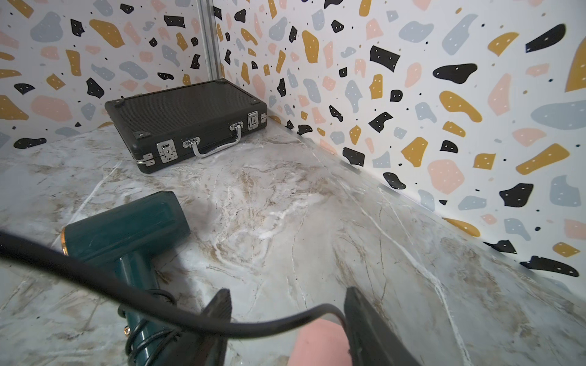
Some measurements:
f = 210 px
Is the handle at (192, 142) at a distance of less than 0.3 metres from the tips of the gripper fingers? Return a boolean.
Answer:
False
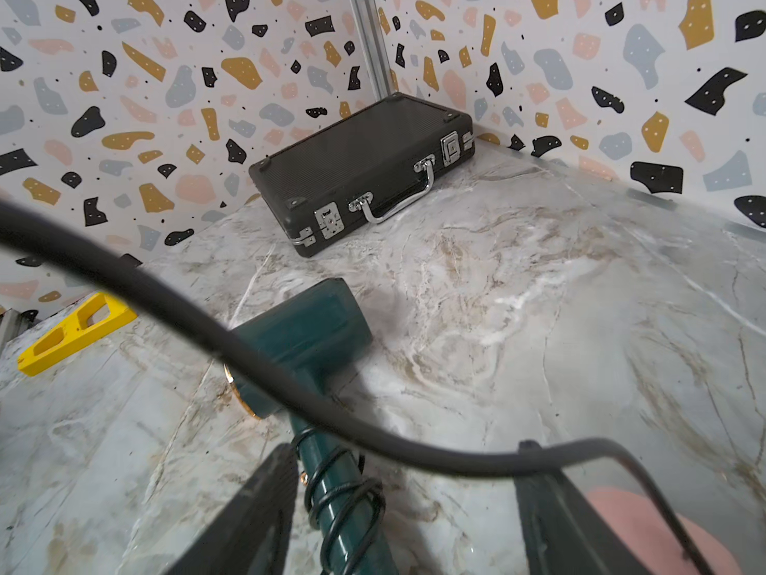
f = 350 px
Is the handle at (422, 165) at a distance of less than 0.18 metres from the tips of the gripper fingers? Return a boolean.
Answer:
False
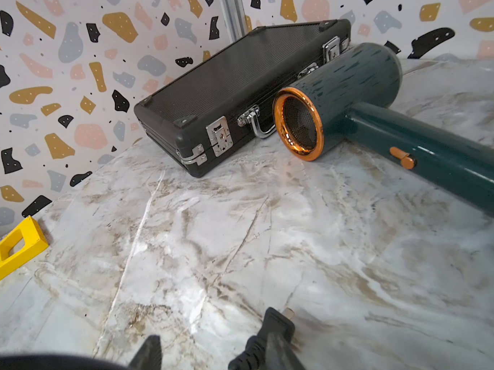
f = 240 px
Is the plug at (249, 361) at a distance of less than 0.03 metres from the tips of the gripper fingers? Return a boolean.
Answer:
False
